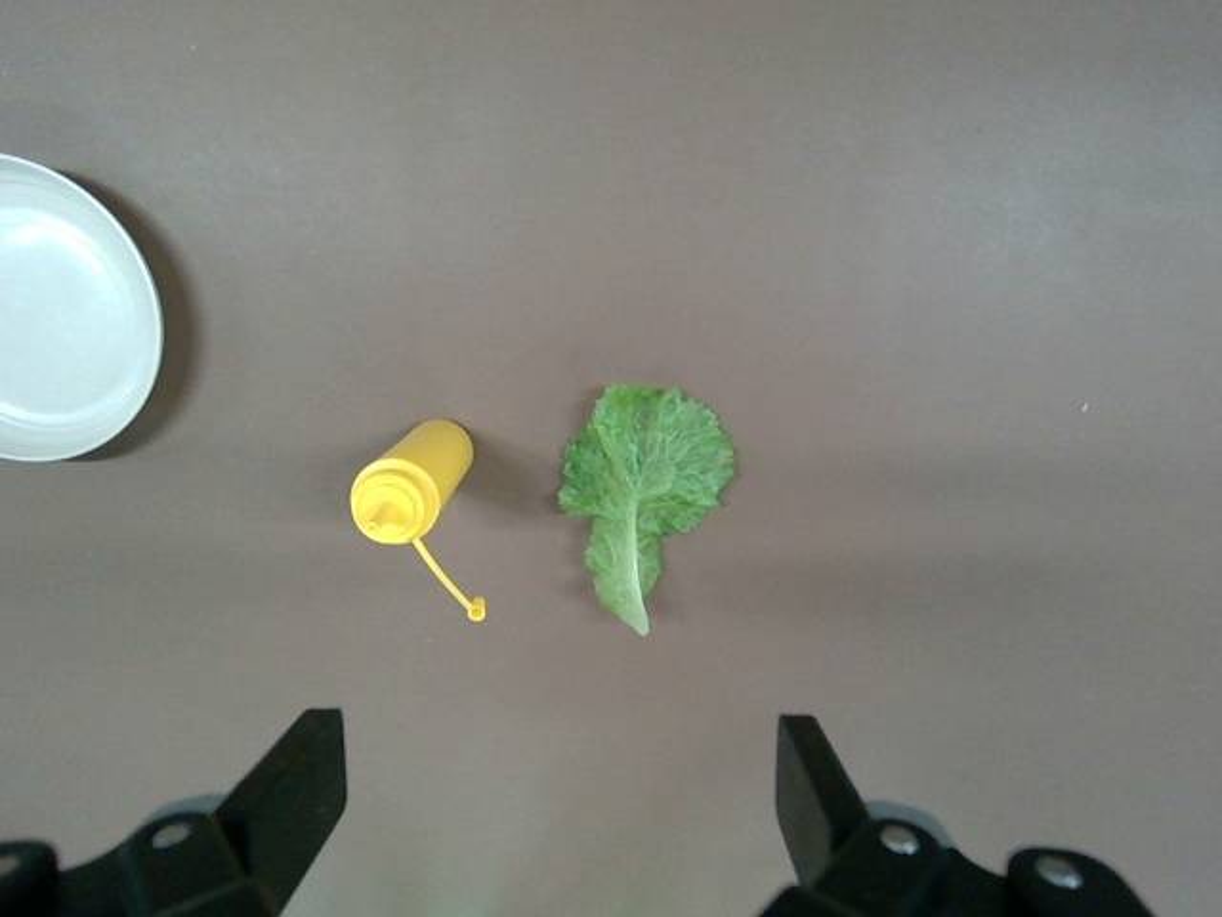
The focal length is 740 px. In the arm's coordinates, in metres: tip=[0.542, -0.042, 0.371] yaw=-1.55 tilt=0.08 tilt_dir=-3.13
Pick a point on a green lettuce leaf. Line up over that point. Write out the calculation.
Green lettuce leaf: pixel (652, 459)
Going straight down, the gripper lands at: (596, 444)
Error right in the picture: about 0.039 m
Error up in the picture: about -0.009 m
Picture right, in the arm's axes = (cos(yaw), sin(yaw)) = (cos(-1.55), sin(-1.55)) = (0.021, -1.000)
Picture up, in the arm's axes = (-sin(yaw), cos(yaw)) = (1.000, 0.021)
Move = error right * picture right + error up * picture up = 0.039 * (0.021, -1.000) + (-0.009) * (1.000, 0.021) = (-0.008, -0.039) m
New position = tip + move = (0.542, -0.042) + (-0.008, -0.039) = (0.534, -0.081) m
Distance to move = sqrt((-0.008)^2 + (-0.039)^2) = 0.040 m
Lined up to begin with (within 0.02 m)? 0.040 >= 0.02, so no
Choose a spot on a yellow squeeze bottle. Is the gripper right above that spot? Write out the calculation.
Yellow squeeze bottle: pixel (401, 491)
Going straight down, the gripper lands at: (596, 444)
Error right in the picture: about -0.098 m
Error up in the picture: about 0.001 m
Picture right, in the arm's axes = (cos(yaw), sin(yaw)) = (cos(-1.55), sin(-1.55)) = (0.021, -1.000)
Picture up, in the arm's axes = (-sin(yaw), cos(yaw)) = (1.000, 0.021)
Move = error right * picture right + error up * picture up = -0.098 * (0.021, -1.000) + 0.001 * (1.000, 0.021) = (-0.001, 0.098) m
New position = tip + move = (0.542, -0.042) + (-0.001, 0.098) = (0.541, 0.056) m
Distance to move = sqrt((-0.001)^2 + 0.098^2) = 0.098 m
Lined up (within 0.02 m)? 0.098 >= 0.02, so no
